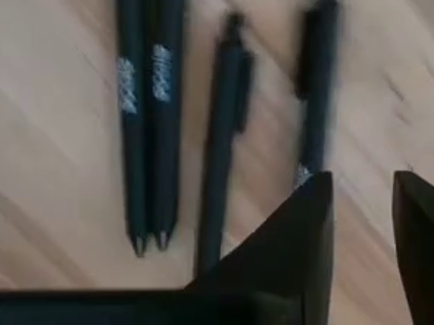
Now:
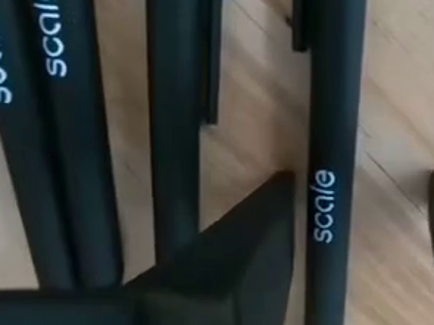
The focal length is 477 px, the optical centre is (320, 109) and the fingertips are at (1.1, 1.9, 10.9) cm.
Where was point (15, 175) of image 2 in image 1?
[126, 155]
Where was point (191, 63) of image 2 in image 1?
[234, 99]
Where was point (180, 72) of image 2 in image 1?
[228, 104]
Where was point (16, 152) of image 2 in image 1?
[130, 141]
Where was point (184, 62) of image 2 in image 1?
[231, 98]
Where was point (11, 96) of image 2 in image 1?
[134, 108]
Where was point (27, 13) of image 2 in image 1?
[147, 62]
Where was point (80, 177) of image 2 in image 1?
[162, 157]
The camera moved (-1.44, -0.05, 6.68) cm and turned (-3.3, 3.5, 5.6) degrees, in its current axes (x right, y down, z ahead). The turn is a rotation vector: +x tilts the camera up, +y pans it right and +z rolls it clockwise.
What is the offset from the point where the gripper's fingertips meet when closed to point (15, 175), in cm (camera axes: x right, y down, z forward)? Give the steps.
Same point in image 1: (126, 155)
Lens distortion: small
Without the rotation = (126, 155) rotated by (3.3, -3.5, -5.6) degrees = (97, 149)
Shift in x = 97 − 15 = 82 px
Pixels from centre = 97 − 320 = -223 px
Depth = (focal length × move right − pixels from centre × move ahead) / shift = (477 × (-1.44) − (-223) × 6.68) / 82 = (-686.88 − (-1489.64)) / 82 = 802.76 / 82 = 9.8 cm
Right of the camera = (x − centre x) × depth / focal length = (15 − 320) × 9.8 / 477 = -6.3 cm
Down from the camera = (y − centre y) × depth / focal length = (175 − 109) × 9.8 / 477 = 1.4 cm
From the fingertips = (right, down, depth) − fingertips = (-6.3, 1.4, 9.8) − (1.1, 1.9, 10.9) = (-7.4, -0.5, -1.1) cm
Would closing now pinch that exact spot? no
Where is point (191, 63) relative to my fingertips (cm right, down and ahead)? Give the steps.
Same point in image 1: (234, 99)
Lens distortion: small
Without the rotation = (234, 99) rotated by (3.3, -3.5, -5.6) degrees = (201, 81)
Shift in y = 81 − 63 = 18 px
Pixels from centre = 81 − 109 = -28 px
Depth = (focal length × move down − pixels from centre × move ahead) / shift = (477 × (-0.05) − (-28) × 6.68) / 18 = (-23.85 − (-187.04)) / 18 = 163.19 / 18 = 9.1 cm
Right of the camera = (x − centre x) × depth / focal length = (191 − 320) × 9.1 / 477 = -2.5 cm
Down from the camera = (y − centre y) × depth / focal length = (63 − 109) × 9.1 / 477 = -0.9 cm
From the fingertips = (right, down, depth) − fingertips = (-2.5, -0.9, 9.1) − (1.1, 1.9, 10.9) = (-3.6, -2.8, -1.8) cm
Would closing now pinch that exact spot? no
